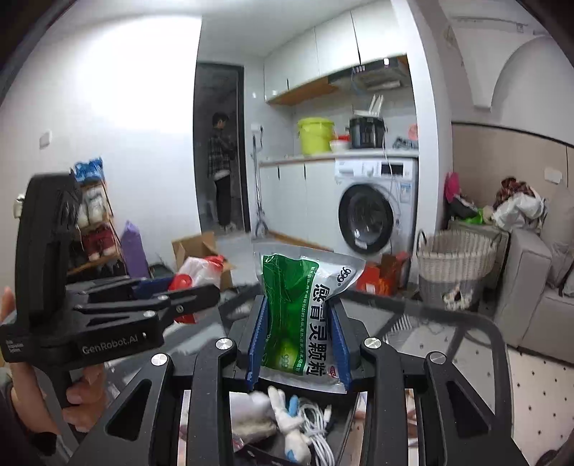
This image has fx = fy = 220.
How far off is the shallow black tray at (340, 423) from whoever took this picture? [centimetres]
22.2 cm
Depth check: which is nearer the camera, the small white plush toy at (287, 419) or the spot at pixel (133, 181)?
the small white plush toy at (287, 419)
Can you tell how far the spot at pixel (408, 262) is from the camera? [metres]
1.270 m
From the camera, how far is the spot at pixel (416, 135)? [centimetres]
132.6 cm
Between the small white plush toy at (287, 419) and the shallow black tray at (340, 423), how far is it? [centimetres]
8.3 cm
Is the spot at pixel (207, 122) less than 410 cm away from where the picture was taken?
yes
